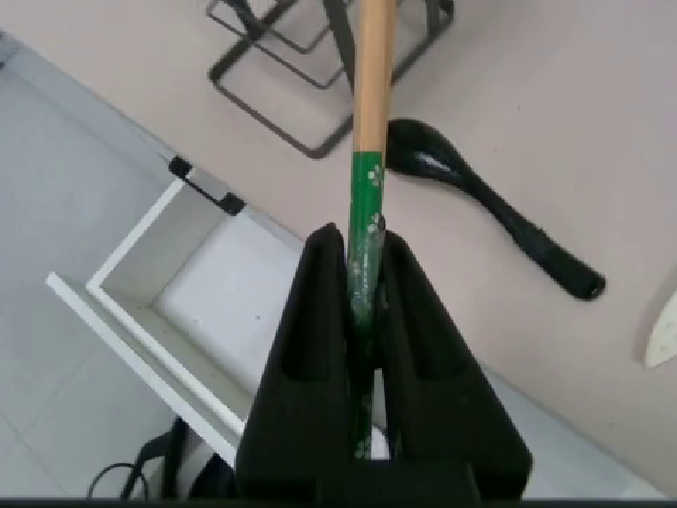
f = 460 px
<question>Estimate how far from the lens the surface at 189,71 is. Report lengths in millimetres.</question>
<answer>360 millimetres from the camera.</answer>
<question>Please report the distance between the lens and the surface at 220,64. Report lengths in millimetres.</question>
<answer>Somewhere near 344 millimetres.</answer>
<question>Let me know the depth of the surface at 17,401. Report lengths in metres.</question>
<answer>It's about 1.201 metres away.</answer>
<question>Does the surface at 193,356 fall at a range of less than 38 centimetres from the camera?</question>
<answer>No</answer>
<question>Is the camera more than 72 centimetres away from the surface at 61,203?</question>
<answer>Yes</answer>
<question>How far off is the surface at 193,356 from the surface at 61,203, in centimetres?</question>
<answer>About 85.8 centimetres, straight-line.</answer>
